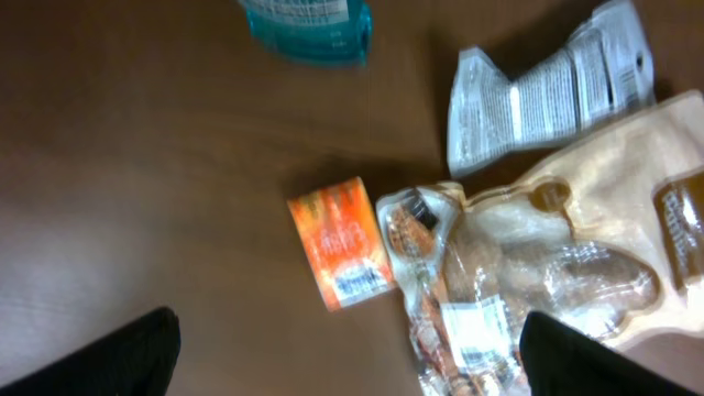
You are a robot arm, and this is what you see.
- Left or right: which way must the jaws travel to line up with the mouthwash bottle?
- left
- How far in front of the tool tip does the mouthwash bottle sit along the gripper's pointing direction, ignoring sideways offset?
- 150 millimeters
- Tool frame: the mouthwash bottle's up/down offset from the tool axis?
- 73 millimeters up
